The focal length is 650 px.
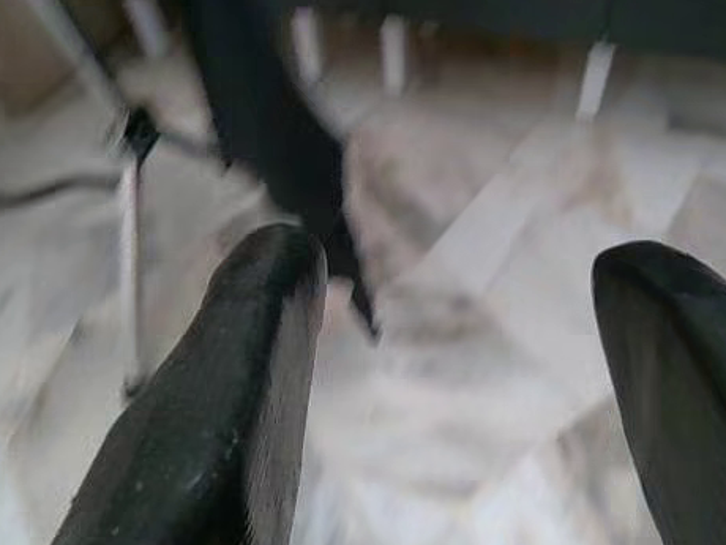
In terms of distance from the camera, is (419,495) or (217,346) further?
(419,495)

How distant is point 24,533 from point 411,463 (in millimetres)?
480

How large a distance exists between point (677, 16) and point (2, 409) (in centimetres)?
112.1

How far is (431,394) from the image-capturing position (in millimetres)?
887

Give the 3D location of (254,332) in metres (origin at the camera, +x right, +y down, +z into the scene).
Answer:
(-0.011, 0.006, 0.069)

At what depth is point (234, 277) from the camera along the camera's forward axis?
8.1 cm

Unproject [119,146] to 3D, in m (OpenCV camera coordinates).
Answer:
(-0.300, -0.157, 0.815)

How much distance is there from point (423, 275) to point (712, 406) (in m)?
0.949

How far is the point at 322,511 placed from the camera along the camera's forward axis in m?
0.809

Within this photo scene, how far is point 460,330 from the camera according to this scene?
3.089 feet

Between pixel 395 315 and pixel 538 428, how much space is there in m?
0.263

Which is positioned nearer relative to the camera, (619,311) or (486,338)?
(619,311)

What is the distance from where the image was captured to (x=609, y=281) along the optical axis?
0.092 metres

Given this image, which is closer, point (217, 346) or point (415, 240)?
point (217, 346)

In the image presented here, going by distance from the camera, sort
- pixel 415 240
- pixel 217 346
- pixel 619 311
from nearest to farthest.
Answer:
pixel 217 346 < pixel 619 311 < pixel 415 240

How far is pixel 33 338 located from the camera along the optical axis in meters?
1.005

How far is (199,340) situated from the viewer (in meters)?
0.069

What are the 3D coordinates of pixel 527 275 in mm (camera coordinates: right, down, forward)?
(258, 5, 991)

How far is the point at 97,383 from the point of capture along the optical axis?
0.947 meters

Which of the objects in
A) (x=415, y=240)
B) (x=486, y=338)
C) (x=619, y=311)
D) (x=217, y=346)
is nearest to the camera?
(x=217, y=346)

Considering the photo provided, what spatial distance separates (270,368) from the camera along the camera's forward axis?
0.067m

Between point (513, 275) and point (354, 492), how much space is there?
1.317 feet

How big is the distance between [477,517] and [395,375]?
21.6 cm
